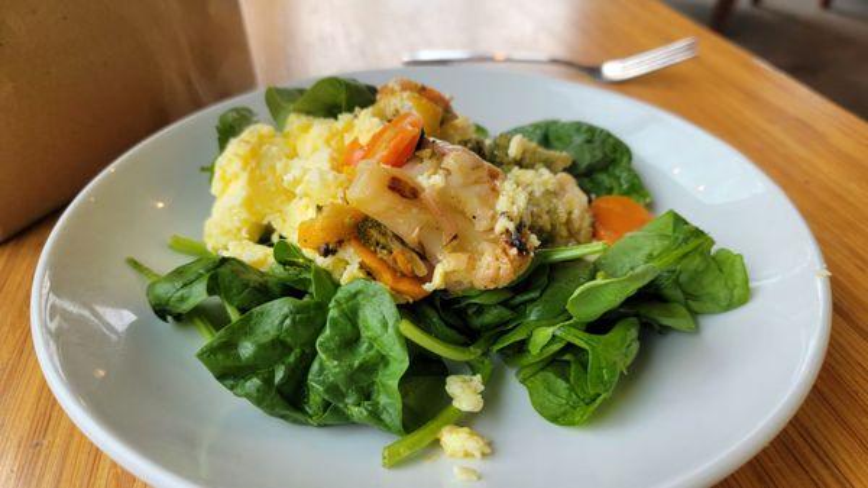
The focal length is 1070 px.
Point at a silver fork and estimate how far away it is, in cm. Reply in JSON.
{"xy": [596, 73], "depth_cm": 55.0}
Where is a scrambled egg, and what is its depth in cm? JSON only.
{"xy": [282, 186], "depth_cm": 39.2}
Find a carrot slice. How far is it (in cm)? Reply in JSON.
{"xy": [388, 272], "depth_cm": 34.2}
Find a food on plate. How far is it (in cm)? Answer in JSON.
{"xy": [427, 264], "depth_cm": 34.6}
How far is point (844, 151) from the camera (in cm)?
47.1
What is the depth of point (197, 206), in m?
0.42
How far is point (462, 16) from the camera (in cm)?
63.6
